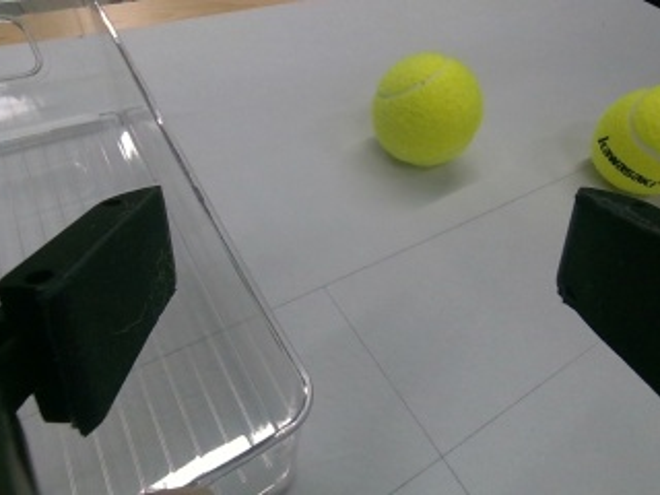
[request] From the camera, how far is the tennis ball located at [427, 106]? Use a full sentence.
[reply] The distance between the lens and the tennis ball located at [427, 106] is 24.3 cm.
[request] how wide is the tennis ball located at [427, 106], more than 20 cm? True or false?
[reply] false
